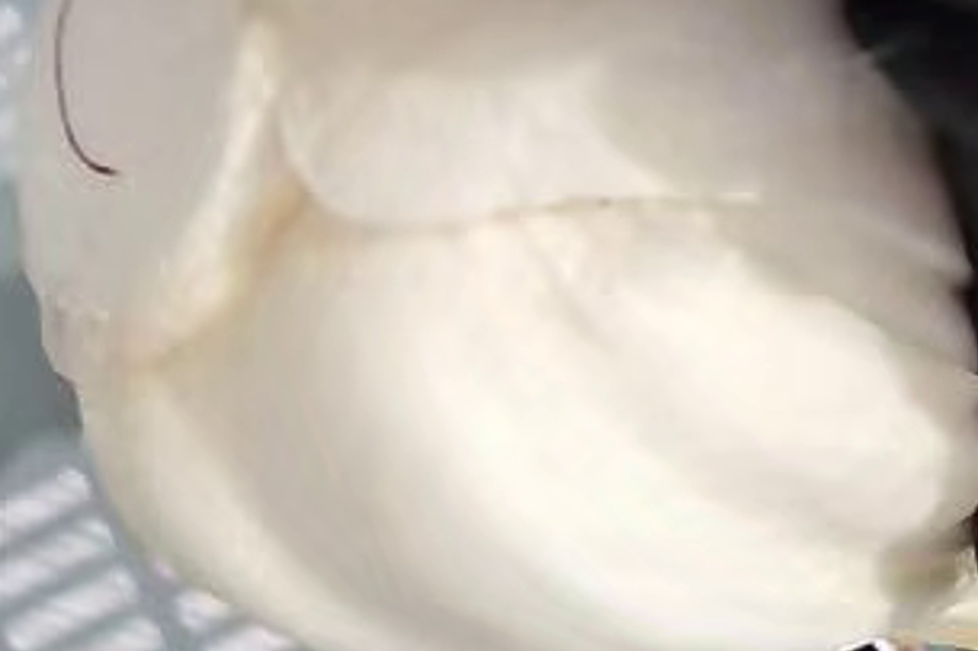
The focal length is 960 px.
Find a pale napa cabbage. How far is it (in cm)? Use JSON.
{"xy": [492, 245], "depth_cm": 7.8}
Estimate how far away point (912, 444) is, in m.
0.084
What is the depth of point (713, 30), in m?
0.076
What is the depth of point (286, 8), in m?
0.080
